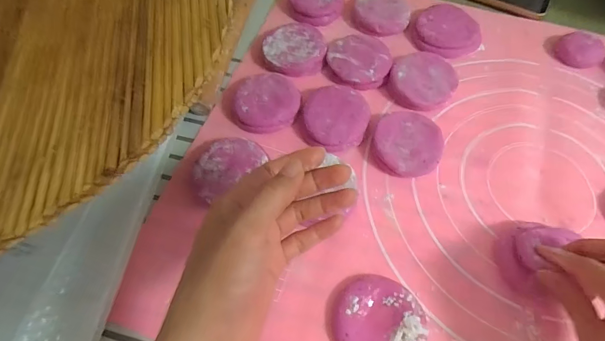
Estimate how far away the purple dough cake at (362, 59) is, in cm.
42.6
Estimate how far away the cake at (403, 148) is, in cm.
37.1
